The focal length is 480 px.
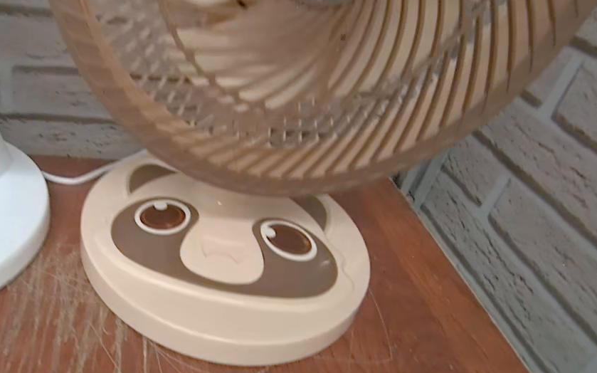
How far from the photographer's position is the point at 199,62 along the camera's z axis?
9.31 inches

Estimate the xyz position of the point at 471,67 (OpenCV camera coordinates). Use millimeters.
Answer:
(71, -47, 252)

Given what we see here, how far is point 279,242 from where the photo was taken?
33.1 centimetres

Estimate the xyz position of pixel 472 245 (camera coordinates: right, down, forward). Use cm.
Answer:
(14.9, 5.3, 49.7)

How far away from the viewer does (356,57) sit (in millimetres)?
253

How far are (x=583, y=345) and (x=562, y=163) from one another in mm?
123

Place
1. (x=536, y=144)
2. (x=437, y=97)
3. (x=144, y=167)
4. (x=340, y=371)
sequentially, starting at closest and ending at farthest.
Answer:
(x=437, y=97), (x=340, y=371), (x=144, y=167), (x=536, y=144)

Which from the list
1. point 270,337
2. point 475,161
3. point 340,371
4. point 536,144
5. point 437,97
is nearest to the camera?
point 437,97

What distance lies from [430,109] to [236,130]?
0.090 meters

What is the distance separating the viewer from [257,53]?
0.795ft

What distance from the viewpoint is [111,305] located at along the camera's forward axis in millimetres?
279

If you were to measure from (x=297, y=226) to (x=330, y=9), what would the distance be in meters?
0.150

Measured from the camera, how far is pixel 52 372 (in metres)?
0.236

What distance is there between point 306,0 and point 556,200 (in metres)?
0.281

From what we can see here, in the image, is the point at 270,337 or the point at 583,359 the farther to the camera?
the point at 583,359

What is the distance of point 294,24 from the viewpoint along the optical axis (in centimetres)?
24.2

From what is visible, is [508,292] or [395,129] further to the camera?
[508,292]

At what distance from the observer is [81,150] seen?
0.434 m

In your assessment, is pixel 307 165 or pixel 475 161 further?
pixel 475 161

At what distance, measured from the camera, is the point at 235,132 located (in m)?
0.255

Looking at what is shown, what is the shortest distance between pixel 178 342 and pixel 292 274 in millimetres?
83

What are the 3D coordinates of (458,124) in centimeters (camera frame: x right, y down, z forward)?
(6.9, -2.5, 26.0)

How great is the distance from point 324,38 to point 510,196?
0.282m
